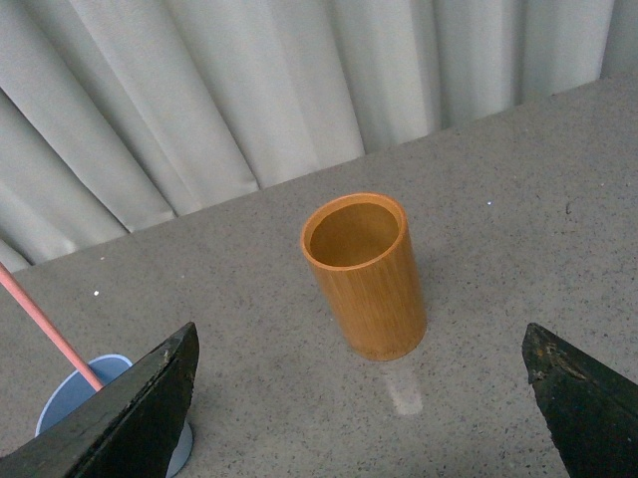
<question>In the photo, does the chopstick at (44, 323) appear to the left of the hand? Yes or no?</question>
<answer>Yes.</answer>
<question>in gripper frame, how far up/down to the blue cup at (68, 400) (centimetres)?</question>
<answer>18.6 centimetres down.</answer>
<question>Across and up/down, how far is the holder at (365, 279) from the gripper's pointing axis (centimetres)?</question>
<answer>2.4 centimetres right, 9.4 centimetres down.</answer>
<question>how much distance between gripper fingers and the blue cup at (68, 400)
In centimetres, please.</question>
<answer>30.1 centimetres.</answer>
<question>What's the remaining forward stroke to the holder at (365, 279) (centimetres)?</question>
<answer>15.7 centimetres.</answer>
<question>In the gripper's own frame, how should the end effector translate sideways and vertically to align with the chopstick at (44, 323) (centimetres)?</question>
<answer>21.3 centimetres left, 12.8 centimetres down.</answer>
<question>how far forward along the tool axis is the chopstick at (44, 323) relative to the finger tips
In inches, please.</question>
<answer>5.8 inches.</answer>
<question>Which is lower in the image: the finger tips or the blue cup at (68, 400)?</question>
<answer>The blue cup at (68, 400).</answer>
